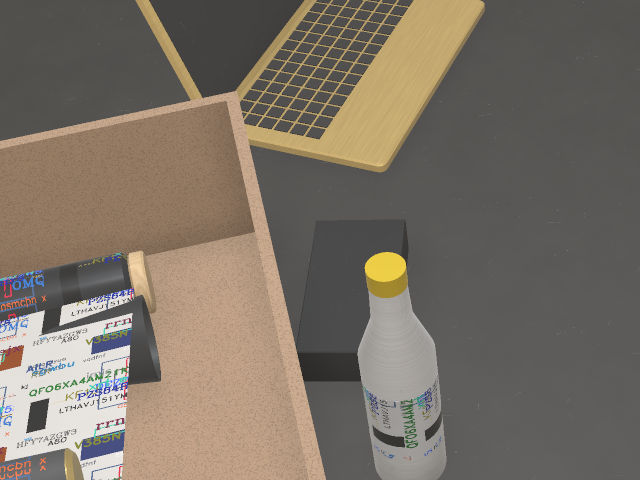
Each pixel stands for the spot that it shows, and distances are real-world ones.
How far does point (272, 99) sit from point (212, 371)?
0.379 metres

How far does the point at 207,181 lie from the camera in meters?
1.319

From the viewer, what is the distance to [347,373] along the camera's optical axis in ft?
3.988

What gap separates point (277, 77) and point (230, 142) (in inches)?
10.29

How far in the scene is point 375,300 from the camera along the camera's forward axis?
3.294 feet

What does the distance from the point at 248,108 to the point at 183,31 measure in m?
0.114

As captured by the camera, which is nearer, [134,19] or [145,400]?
[145,400]

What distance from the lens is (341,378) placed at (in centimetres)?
122.1

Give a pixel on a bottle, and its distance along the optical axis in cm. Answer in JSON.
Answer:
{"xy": [400, 378], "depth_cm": 103.7}

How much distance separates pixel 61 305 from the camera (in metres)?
1.260

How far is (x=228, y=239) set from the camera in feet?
4.498

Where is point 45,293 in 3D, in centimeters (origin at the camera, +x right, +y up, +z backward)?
(-25.1, -4.9, -126.1)

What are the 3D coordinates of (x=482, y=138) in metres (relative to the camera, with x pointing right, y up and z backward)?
(0.169, 0.106, -1.438)

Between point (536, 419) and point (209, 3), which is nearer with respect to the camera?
point (536, 419)

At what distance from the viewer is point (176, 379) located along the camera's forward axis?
49.10 inches

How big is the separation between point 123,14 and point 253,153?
33.3 centimetres

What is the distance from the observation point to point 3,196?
50.66 inches

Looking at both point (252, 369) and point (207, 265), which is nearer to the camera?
point (252, 369)
